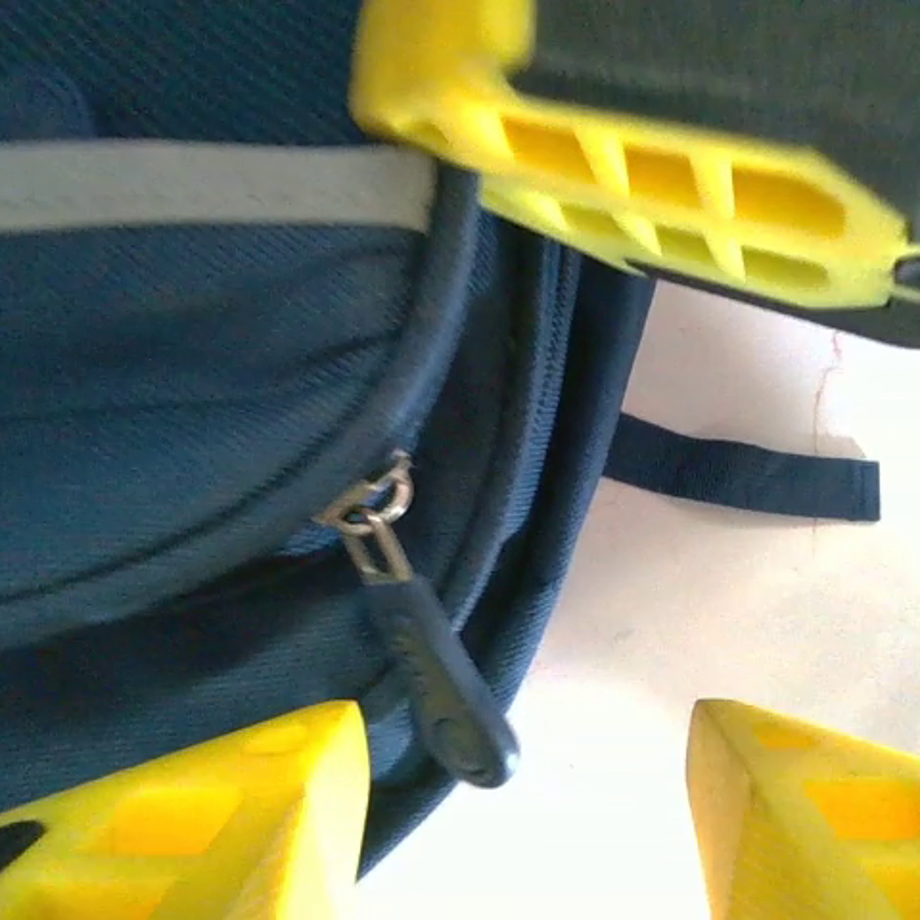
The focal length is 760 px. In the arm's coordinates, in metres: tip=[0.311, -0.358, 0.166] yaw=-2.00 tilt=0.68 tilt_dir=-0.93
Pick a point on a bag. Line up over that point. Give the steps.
Bag: at (200, 317)
Spot straight below the gripper: (527, 739)
Offset right in the image ≈ -0.040 m
Offset up in the image ≈ 0.050 m
Image right, in the arm's axes = (cos(yaw), sin(yaw)) = (cos(-2.00), sin(-2.00)) = (-0.416, -0.909)
Image up, in the arm's axes = (-sin(yaw), cos(yaw)) = (0.909, -0.416)
Move = offset right · image right + offset up · image up = -0.040 · (-0.416, -0.909) + 0.050 · (0.909, -0.416) = (0.062, 0.016) m
Target = tip + move = (0.311, -0.358) + (0.062, 0.016) = (0.373, -0.342) m
Distance to move = √(0.062² + 0.016²) = 0.064 m
Already lined up (within 0.02 m)? 0.064 ≥ 0.02, so no
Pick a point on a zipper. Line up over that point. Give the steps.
Zipper: at (464, 729)
Spot straight below the gripper: (527, 739)
Offset right in the image ≈ -0.008 m
Offset up in the image ≈ 0.002 m
Image right, in the arm's axes = (cos(yaw), sin(yaw)) = (cos(-2.00), sin(-2.00)) = (-0.416, -0.909)
Image up, in the arm's axes = (-sin(yaw), cos(yaw)) = (0.909, -0.416)
Move = offset right · image right + offset up · image up = -0.008 · (-0.416, -0.909) + 0.002 · (0.909, -0.416) = (0.005, 0.006) m
Target = tip + move = (0.311, -0.358) + (0.005, 0.006) = (0.316, -0.352) m
Distance to move = √(0.005² + 0.006²) = 0.008 m
Already lined up (within 0.02 m)? 0.008 < 0.02, so yes
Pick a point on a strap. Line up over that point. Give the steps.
Strap: at (733, 474)
Spot straight below the gripper: (527, 739)
Offset right in the image ≈ 0.137 m
Offset up in the image ≈ 0.053 m
Image right, in the arm's axes = (cos(yaw), sin(yaw)) = (cos(-2.00), sin(-2.00)) = (-0.416, -0.909)
Image up, in the arm's axes = (-sin(yaw), cos(yaw)) = (0.909, -0.416)
Move = offset right · image right + offset up · image up = 0.137 · (-0.416, -0.909) + 0.053 · (0.909, -0.416) = (-0.009, -0.147) m
Target = tip + move = (0.311, -0.358) + (-0.009, -0.147) = (0.302, -0.505) m
Distance to move = √((-0.009)² + (-0.147)²) = 0.147 m
Already lined up (within 0.02 m)? 0.147 ≥ 0.02, so no
